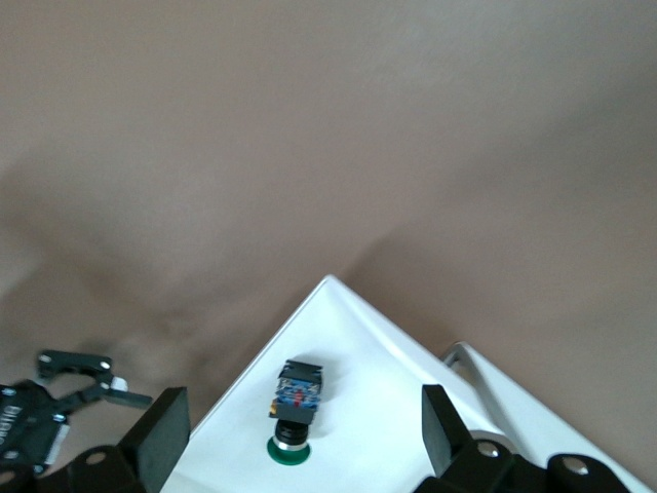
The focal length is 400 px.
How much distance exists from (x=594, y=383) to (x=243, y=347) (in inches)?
14.73

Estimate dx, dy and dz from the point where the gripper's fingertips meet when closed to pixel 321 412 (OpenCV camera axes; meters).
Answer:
(0.002, 0.092, 0.201)

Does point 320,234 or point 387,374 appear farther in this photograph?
point 320,234

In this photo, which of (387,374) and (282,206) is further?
(282,206)

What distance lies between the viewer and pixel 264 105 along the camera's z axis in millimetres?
365

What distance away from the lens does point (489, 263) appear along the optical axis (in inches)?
15.39

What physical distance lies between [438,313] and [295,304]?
14.7 centimetres

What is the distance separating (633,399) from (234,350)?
0.428 m

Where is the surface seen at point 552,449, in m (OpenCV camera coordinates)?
(0.216, 0.196, 0.382)

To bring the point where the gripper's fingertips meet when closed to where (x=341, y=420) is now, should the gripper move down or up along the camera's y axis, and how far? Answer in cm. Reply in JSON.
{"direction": "down", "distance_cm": 10.0}

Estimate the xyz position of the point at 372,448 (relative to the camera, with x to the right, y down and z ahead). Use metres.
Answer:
(0.039, 0.192, 0.379)

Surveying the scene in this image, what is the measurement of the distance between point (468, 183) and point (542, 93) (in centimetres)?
10.0

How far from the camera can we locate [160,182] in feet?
1.261

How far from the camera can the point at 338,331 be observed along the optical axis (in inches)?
13.32

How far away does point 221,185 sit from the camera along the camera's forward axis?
383mm

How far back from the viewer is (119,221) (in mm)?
395

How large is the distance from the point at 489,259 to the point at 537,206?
66mm

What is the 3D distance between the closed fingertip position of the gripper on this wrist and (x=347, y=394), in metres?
0.210

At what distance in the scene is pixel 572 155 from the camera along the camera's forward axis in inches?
14.32

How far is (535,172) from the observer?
1.210 ft

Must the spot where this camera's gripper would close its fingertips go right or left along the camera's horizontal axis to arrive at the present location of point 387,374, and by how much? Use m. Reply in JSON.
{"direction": "right", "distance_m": 0.061}

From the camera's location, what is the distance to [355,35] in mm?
348

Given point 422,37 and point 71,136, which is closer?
point 422,37

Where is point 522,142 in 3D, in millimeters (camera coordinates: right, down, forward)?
(176, -97, 363)

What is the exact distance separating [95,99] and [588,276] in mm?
505
